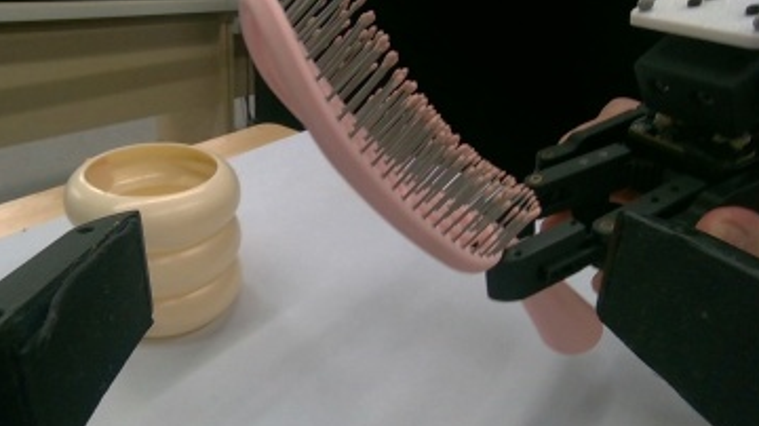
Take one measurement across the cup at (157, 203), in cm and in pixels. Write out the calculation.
True span: about 12.9 cm
Edge pixels: (120, 147), (227, 307)
Span in pixels = sqrt((227 - 120)^2 + (307 - 147)^2) = 192 px
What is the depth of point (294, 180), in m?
0.502
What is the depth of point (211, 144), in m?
0.621
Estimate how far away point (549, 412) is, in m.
0.264
